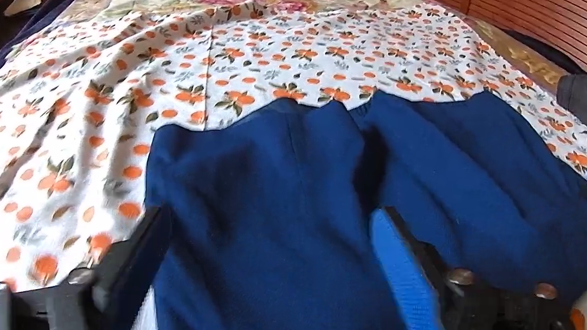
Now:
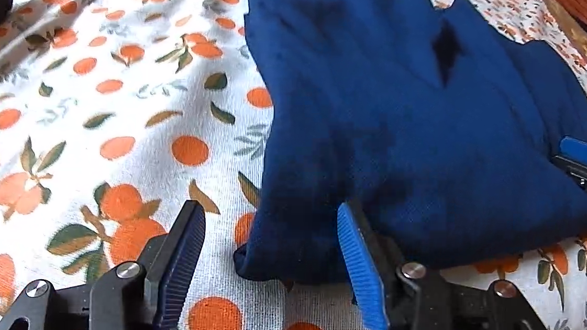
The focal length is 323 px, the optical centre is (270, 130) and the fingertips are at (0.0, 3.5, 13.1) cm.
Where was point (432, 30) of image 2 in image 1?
[353, 149]
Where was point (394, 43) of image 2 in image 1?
[312, 185]
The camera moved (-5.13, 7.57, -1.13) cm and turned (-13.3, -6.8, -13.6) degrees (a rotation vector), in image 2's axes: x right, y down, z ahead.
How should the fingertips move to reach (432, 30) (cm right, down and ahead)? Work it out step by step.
Match in image 1: (353, 149)
Lens distortion: too large to triangulate
Depth by eye ~ 25.8 cm
Right of the camera ~ 14.8 cm
Down from the camera ~ -9.2 cm
Offset = (right, down, depth) - fingertips = (14.8, -9.2, 25.8) - (0.0, 3.5, 13.1) = (14.8, -12.7, 12.7) cm
If I closed now, would that point be between the fingertips? no
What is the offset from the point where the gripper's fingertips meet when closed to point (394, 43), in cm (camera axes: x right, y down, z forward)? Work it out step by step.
Match in image 1: (312, 185)
Lens distortion: too large to triangulate
Depth by eye ~ 24.2 cm
Right of the camera ~ 10.1 cm
Down from the camera ~ -7.1 cm
Offset = (right, down, depth) - fingertips = (10.1, -7.1, 24.2) - (0.0, 3.5, 13.1) = (10.1, -10.6, 11.1) cm
If I closed now, would that point be between the fingertips? no
